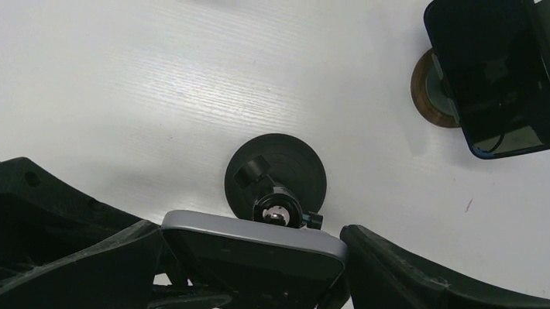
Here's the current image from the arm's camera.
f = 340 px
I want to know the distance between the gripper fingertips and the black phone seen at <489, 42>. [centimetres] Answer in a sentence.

The black phone seen at <489, 42> lies roughly 26.2 centimetres from the fingertips.

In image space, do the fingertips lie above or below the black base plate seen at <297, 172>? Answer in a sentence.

The fingertips appear below the black base plate seen at <297, 172> in the picture.

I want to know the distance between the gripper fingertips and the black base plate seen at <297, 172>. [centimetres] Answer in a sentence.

The black base plate seen at <297, 172> lies roughly 22.2 centimetres from the fingertips.

